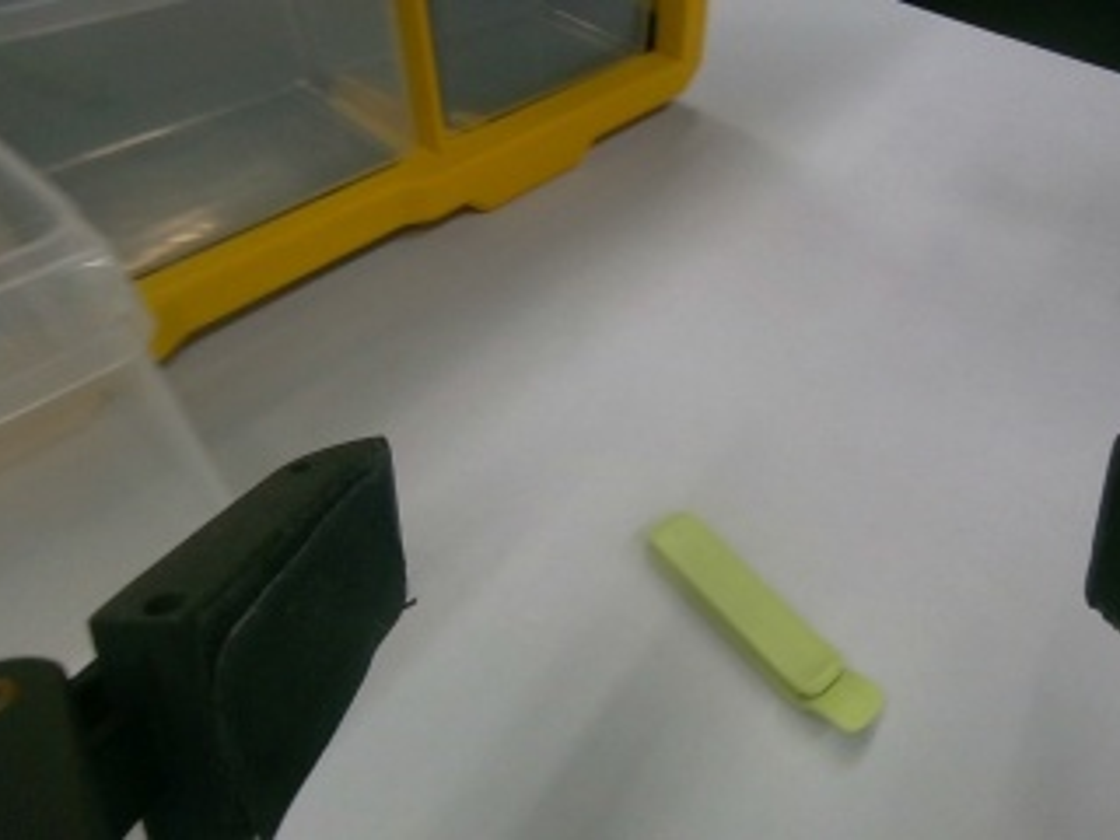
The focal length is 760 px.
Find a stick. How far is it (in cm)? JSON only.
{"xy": [764, 621], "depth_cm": 17.5}
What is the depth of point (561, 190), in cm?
29.2
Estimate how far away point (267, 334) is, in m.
0.229
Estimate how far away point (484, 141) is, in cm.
26.8
